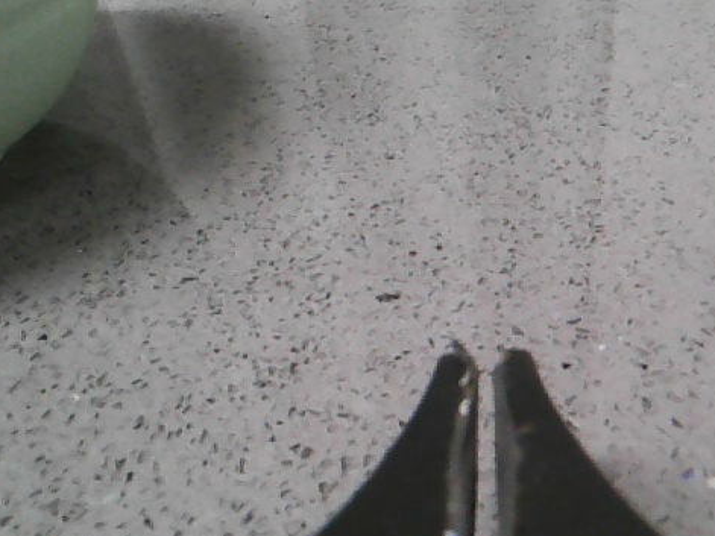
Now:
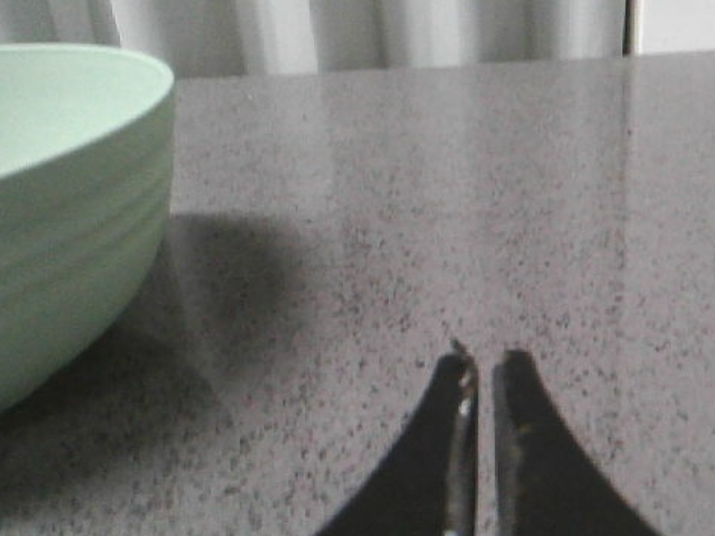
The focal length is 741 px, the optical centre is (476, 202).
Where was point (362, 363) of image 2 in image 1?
[327, 156]
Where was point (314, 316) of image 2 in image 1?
[275, 111]
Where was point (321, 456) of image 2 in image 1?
[286, 247]
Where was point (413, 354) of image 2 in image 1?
[383, 147]
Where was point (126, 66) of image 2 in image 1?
out of view
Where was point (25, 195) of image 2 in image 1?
out of view
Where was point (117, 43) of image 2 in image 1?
out of view
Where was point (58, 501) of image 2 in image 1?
[2, 293]
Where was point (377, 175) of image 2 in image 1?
out of view
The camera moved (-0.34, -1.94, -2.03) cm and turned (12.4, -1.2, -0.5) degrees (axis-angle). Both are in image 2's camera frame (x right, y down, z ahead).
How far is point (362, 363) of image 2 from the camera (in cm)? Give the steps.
In image 1: (327, 156)
Lens distortion: small
Without the rotation = (327, 156) rotated by (-12.4, 1.2, 0.5) degrees = (341, 316)
Shift in y = 316 - 363 = -47 px
Pixels from centre = 316 - 202 = 114 px
Depth = (focal length · move down - pixels from centre · move ahead) / shift = (741 · (-1.94) - 114 · (-2.03)) / (-47) = (-1437.54 - (-231.42)) / (-47) = -1206.12 / (-47) = 25.7 cm
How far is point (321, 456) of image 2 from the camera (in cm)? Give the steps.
In image 1: (286, 247)
Lens distortion: small
Without the rotation = (286, 247) rotated by (-12.4, 1.2, 0.5) degrees = (295, 410)
Shift in y = 410 - 456 = -46 px
Pixels from centre = 410 - 202 = 208 px
Depth = (focal length · move down - pixels from centre · move ahead) / shift = (741 · (-1.94) - 208 · (-2.03)) / (-46) = (-1437.54 - (-422.24)) / (-46) = -1015.3 / (-46) = 22.1 cm
